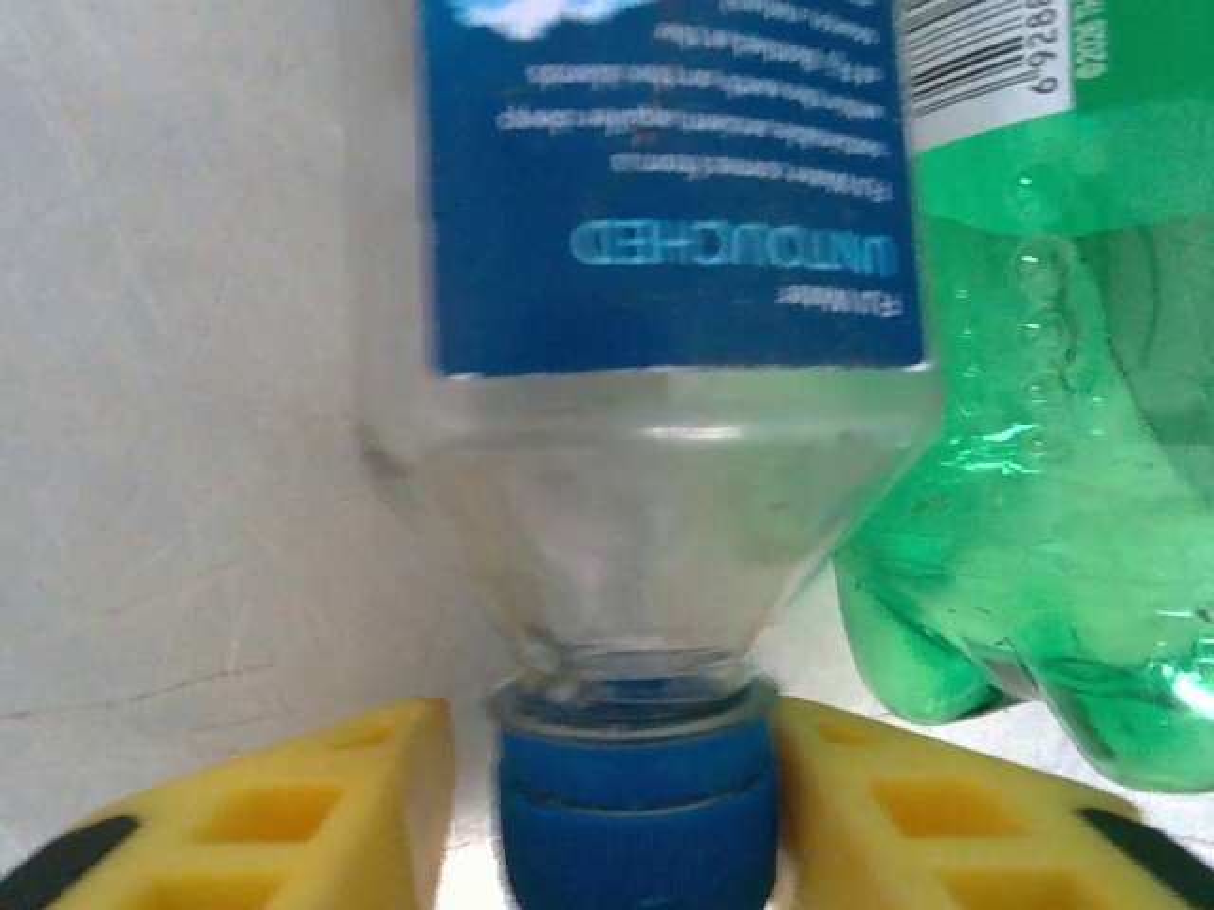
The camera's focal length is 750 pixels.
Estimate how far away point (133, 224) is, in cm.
9.0
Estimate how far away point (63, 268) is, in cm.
8.8
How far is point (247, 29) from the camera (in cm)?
9.3
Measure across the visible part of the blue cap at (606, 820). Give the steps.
True size ≈ 2.6 cm
Edge pixels: (501, 825), (776, 813)
Size in the image = √((776 − 501)² + (825 − 813)²) = 275 px
